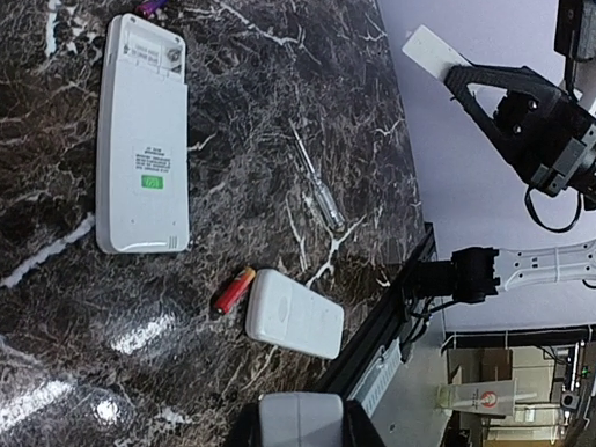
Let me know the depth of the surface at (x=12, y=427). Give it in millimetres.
The surface at (x=12, y=427) sits about 131 millimetres away.

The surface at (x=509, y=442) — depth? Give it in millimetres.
Its depth is about 4377 millimetres.

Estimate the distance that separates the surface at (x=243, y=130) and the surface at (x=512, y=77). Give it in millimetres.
About 203 millimetres apart.

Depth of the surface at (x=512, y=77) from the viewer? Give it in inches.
It's roughly 9.0 inches from the lens.

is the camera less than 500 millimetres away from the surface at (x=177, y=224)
Yes

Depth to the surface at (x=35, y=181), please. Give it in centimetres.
Looks like 15.8 centimetres.

